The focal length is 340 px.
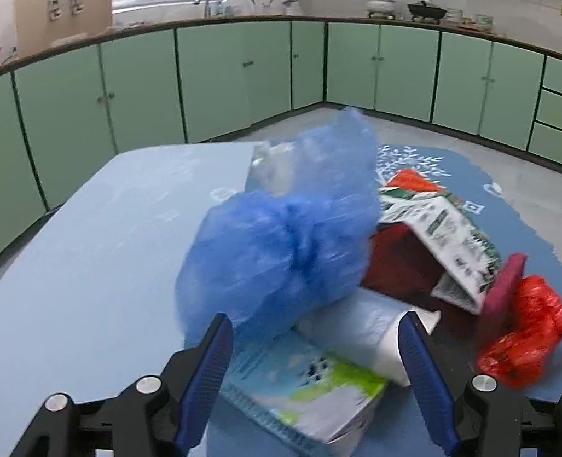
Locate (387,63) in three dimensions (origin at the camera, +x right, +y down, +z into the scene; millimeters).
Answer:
(737, -1194, 2110)

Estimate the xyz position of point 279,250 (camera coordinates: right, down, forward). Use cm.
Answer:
(-0.1, 1.0, 14.9)

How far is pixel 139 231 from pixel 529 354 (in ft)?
1.163

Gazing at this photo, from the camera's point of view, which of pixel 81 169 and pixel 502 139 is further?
pixel 502 139

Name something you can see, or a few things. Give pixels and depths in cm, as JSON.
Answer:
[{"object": "white paper cup", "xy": [365, 329], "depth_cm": 15.3}, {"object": "red plastic bag", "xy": [529, 329], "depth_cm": 15.8}, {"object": "dark red box", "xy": [502, 291], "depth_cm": 17.4}, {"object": "blue plastic bag", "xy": [283, 242], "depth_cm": 15.0}, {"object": "blue table", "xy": [75, 275], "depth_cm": 27.6}]

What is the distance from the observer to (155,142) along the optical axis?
1.664 metres

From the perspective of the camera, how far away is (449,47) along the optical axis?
175.4 centimetres

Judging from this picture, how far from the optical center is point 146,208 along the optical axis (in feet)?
1.214

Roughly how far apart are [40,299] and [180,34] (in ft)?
5.457

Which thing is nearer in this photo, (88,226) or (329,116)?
(88,226)

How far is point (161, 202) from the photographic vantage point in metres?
0.379

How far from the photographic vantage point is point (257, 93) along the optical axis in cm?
205.6

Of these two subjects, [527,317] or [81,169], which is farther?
[81,169]

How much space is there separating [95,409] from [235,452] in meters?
0.115

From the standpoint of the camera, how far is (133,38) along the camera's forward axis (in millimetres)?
1312

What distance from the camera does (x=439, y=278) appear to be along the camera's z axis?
0.207 m

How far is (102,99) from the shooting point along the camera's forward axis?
1.337 metres

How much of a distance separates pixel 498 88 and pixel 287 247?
2.217 meters
